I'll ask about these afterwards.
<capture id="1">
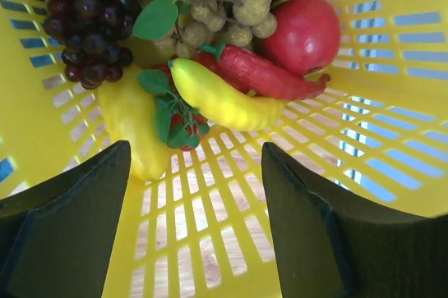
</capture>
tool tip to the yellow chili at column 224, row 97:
11.0 cm
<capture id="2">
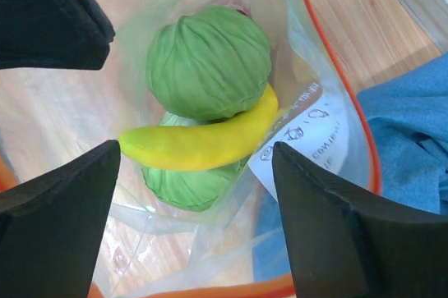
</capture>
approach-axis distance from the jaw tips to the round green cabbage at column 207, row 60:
8.1 cm
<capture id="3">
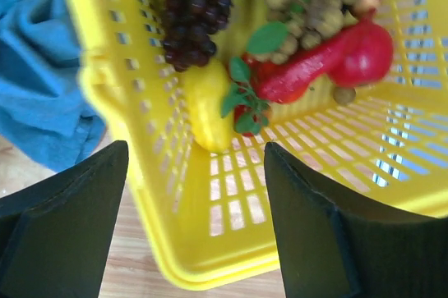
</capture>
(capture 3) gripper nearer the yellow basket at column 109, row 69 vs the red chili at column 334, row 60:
the yellow basket
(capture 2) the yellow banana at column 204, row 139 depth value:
22.0 cm
